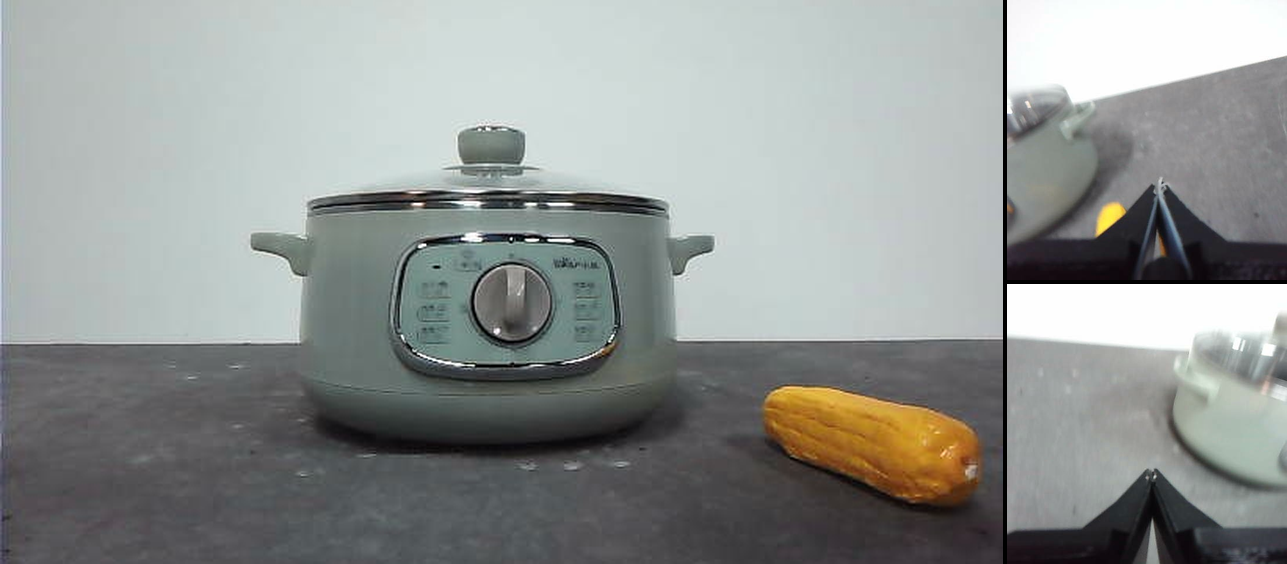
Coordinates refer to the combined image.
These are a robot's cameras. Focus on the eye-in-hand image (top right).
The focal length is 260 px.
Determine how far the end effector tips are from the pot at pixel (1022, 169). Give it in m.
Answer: 0.233 m
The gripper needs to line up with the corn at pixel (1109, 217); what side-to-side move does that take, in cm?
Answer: left by 6.0 cm
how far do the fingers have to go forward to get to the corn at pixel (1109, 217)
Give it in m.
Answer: 0.148 m
